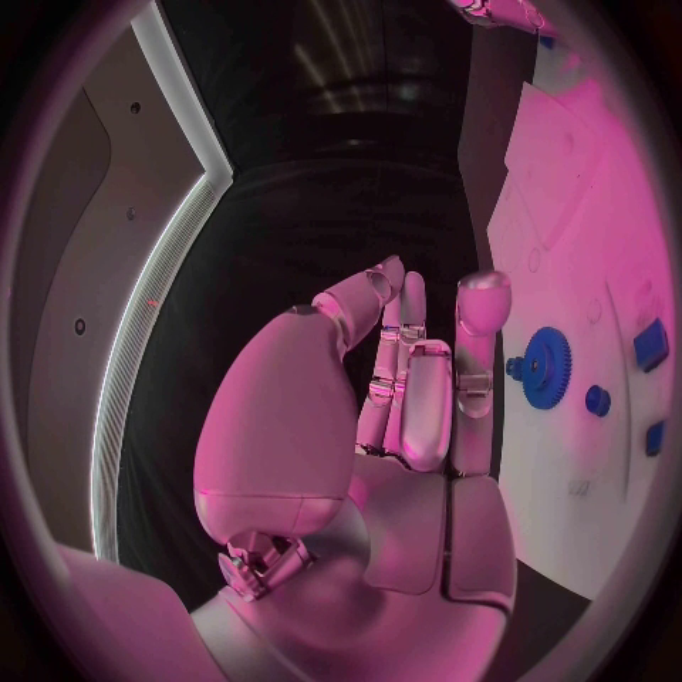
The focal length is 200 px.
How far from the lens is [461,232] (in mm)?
665

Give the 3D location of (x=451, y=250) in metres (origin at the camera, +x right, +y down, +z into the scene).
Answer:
(0.418, -0.282, 0.650)

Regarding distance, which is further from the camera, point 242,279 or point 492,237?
point 242,279

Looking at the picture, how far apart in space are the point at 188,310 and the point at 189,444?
1.905 feet

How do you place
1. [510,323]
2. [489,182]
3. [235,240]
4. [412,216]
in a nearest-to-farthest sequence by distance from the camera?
[510,323] < [489,182] < [412,216] < [235,240]

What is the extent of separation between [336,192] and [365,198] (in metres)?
0.168

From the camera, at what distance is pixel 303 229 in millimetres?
839

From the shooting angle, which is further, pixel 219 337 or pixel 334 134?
pixel 334 134

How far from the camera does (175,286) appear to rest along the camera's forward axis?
97.4 centimetres

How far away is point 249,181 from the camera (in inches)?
45.46

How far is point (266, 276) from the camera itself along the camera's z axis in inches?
31.43

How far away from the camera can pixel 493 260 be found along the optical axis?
234 millimetres

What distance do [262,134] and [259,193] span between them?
42.5 cm

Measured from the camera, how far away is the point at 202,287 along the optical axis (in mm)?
890

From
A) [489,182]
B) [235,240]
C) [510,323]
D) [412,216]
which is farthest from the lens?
[235,240]

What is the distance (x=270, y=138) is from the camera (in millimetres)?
1029

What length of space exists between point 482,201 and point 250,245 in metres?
0.994

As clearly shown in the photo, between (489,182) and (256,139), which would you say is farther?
(256,139)

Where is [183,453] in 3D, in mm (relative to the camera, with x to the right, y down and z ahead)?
(-707, 400, 622)

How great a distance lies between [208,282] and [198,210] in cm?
65.1

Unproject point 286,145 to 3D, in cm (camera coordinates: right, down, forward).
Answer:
(-40.5, -111.0, 106.1)

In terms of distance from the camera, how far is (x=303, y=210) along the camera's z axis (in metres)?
0.883

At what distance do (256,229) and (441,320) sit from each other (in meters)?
0.970
